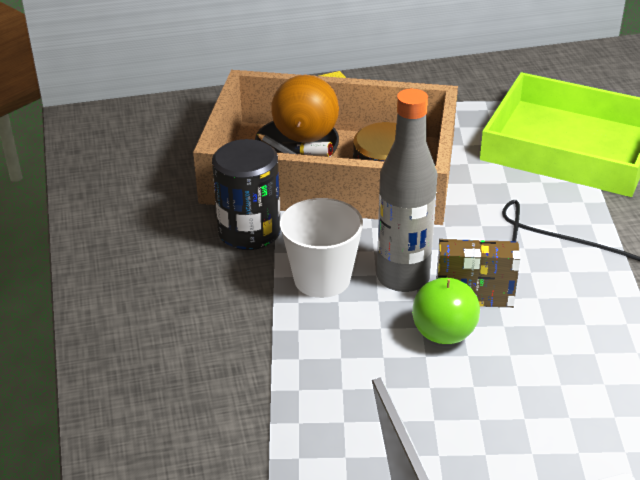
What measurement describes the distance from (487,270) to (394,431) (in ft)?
1.320

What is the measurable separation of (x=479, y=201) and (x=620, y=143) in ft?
0.765

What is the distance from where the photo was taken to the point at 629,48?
5.301 ft

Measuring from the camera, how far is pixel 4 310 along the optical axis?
2157 millimetres

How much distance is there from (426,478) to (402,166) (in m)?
0.438

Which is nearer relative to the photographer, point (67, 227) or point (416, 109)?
point (416, 109)

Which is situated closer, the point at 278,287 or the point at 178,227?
the point at 278,287

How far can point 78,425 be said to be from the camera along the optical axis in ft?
3.394

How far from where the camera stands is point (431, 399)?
1054 millimetres

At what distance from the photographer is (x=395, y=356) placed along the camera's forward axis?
1102 mm

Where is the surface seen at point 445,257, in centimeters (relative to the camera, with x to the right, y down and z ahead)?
(13.1, 1.8, 112.1)

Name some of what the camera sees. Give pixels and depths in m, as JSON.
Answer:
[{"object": "can", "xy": [247, 194], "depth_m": 1.186}, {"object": "bottle", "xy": [407, 200], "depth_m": 1.103}]

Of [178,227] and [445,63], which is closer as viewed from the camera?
[178,227]

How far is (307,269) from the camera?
1143 mm

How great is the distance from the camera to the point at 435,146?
140.2 centimetres

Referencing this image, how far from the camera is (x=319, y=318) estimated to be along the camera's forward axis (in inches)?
45.19

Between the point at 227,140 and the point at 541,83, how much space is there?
43.8 cm

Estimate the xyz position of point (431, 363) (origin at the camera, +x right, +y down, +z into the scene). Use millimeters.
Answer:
(114, 126, 1093)
